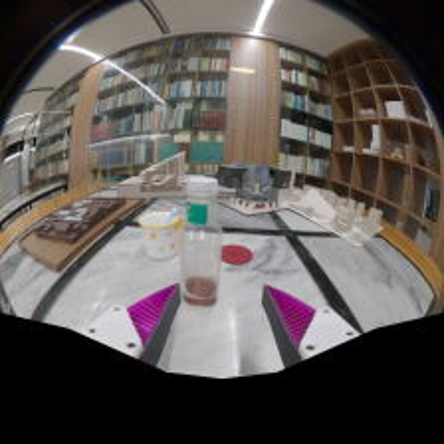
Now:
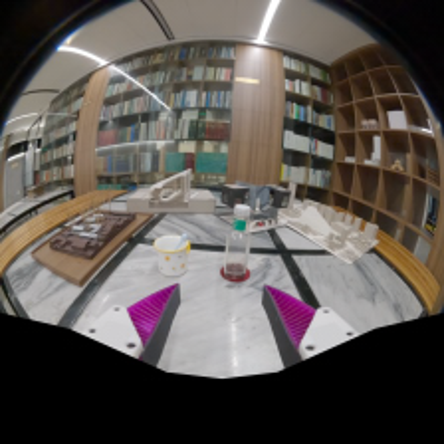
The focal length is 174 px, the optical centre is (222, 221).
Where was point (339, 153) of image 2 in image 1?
[337, 142]
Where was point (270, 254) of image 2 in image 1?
[274, 235]
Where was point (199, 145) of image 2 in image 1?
[194, 135]
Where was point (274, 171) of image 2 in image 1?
[271, 159]
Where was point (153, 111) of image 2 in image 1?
[147, 103]
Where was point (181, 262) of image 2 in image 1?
[170, 241]
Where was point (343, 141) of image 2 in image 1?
[341, 131]
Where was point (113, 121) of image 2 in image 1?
[108, 116]
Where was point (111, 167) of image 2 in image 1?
[105, 160]
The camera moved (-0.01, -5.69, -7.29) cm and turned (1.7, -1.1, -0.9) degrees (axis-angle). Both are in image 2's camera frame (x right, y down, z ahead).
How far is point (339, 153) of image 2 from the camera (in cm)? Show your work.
Match in image 1: (337, 142)
Lens distortion: too large to triangulate
Estimated depth: about 214.9 cm
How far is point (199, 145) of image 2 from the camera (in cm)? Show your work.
Match in image 1: (194, 135)
Lens distortion: too large to triangulate
Estimated depth: about 227.0 cm
